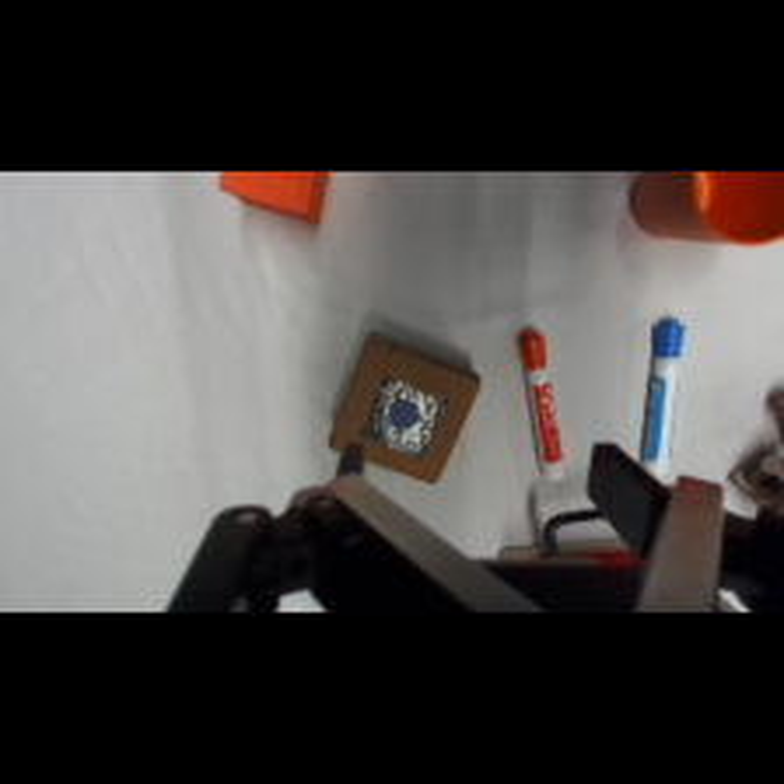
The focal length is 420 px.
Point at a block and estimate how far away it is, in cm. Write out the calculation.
Pixel: (411, 411)
Opposite edges: (347, 388), (457, 433)
Apparent size = sqrt((457 - 347)^2 + (433 - 388)^2) = 119 px
Real size ≈ 8.7 cm
Depth = focal length * real size / apparent size = 420 * 8.7 / 119 = 30.7 cm
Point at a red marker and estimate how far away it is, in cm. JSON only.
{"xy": [533, 344], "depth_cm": 32.2}
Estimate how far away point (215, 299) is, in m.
0.321
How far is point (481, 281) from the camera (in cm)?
32.1
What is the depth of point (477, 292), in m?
0.323
